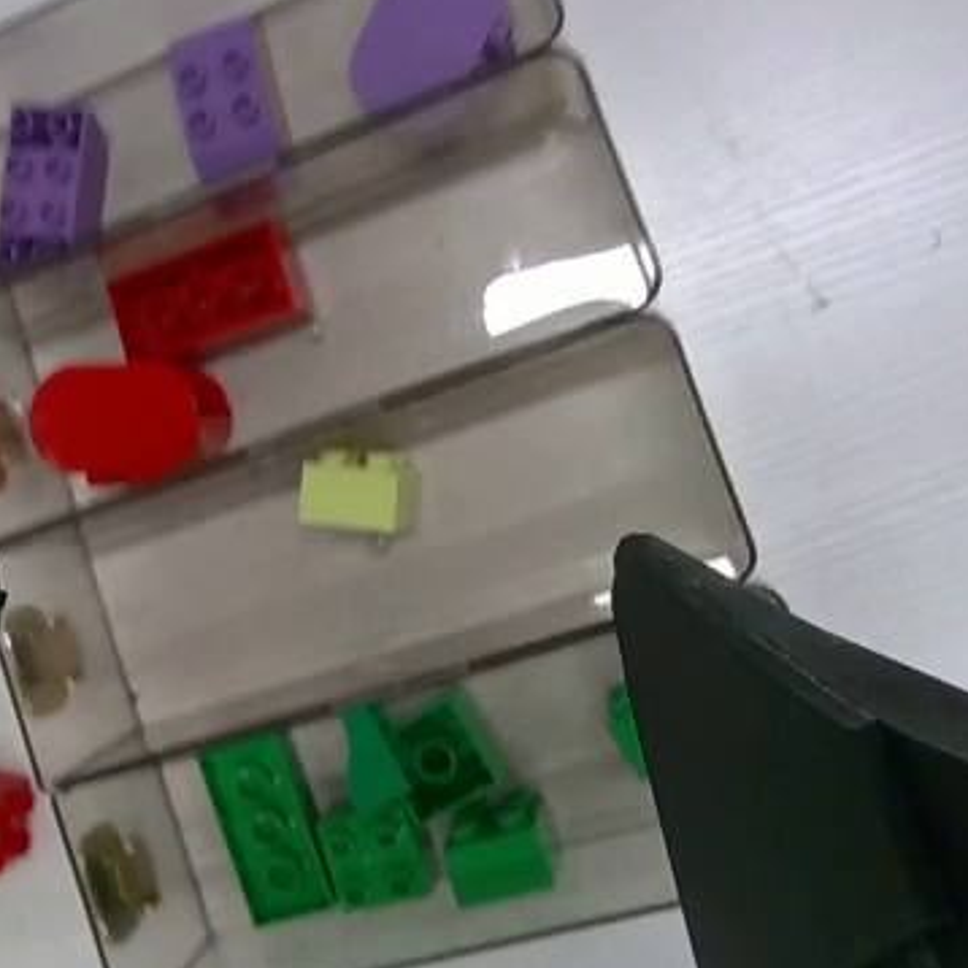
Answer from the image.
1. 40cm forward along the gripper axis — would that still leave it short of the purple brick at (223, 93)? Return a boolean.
false
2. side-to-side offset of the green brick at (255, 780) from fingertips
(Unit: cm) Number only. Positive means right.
-2.4
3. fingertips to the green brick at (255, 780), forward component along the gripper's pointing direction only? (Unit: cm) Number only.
6.4
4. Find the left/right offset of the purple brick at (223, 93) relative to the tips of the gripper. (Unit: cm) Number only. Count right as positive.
-3.4
